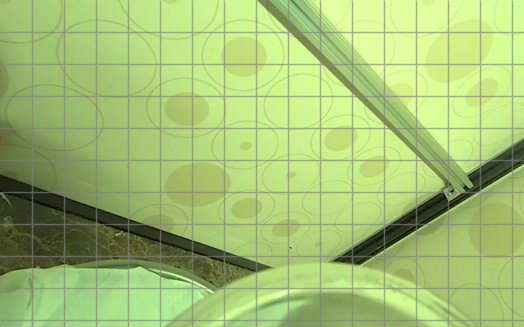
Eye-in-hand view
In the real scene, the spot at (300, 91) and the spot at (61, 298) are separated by 39.8 centimeters, point to point.
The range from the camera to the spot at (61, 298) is 23.8 centimeters.
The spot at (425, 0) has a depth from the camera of 46.8 centimeters.
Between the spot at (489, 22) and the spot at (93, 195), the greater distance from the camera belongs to the spot at (93, 195).
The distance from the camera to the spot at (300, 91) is 55.7 centimeters.
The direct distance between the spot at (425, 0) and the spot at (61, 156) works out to 53.3 centimeters.
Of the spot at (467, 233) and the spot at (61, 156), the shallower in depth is the spot at (61, 156).
